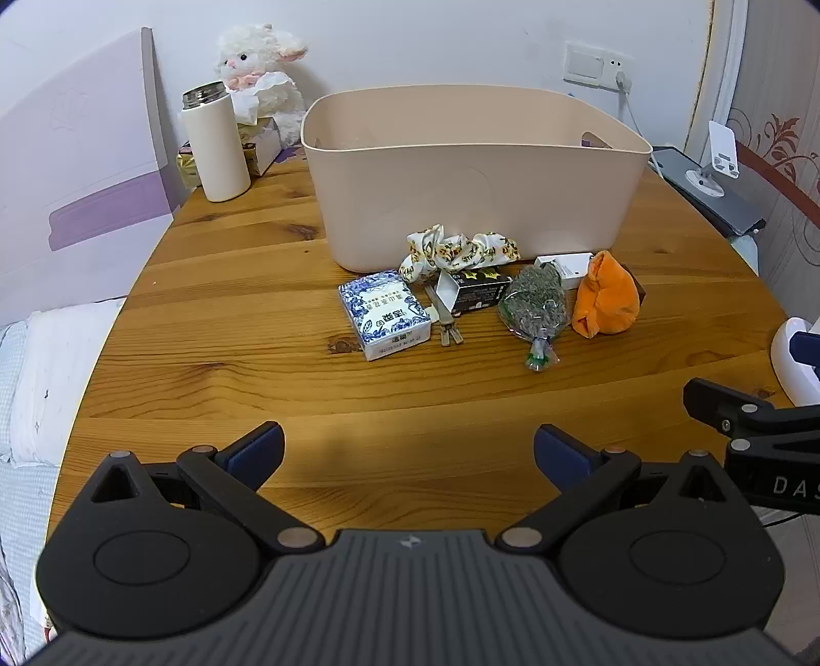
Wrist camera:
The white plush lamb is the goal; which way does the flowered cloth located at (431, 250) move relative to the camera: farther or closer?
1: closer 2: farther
2
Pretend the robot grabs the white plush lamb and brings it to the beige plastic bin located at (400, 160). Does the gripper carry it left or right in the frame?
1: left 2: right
2
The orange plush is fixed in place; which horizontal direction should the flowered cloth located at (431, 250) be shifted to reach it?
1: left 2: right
2
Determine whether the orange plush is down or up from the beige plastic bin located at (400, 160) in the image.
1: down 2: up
1
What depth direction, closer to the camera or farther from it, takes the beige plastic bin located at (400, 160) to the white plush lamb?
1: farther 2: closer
1
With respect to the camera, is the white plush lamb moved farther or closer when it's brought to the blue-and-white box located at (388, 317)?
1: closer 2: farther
1
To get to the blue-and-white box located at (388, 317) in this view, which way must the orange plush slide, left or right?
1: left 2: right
1
